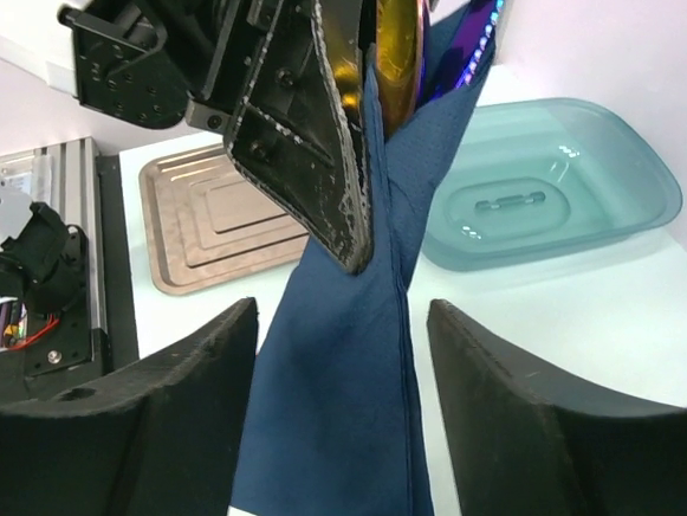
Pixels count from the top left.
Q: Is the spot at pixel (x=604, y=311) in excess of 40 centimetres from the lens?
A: yes
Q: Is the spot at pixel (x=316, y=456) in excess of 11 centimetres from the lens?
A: yes
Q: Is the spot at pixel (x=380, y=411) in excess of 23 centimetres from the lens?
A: no
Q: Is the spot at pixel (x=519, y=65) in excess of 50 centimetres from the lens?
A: yes
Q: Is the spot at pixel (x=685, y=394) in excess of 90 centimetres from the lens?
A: no
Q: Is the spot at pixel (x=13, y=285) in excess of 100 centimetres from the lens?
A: no
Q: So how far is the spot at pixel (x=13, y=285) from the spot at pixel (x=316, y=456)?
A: approx. 47.1 centimetres
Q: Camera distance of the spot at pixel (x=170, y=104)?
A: approx. 27.8 centimetres
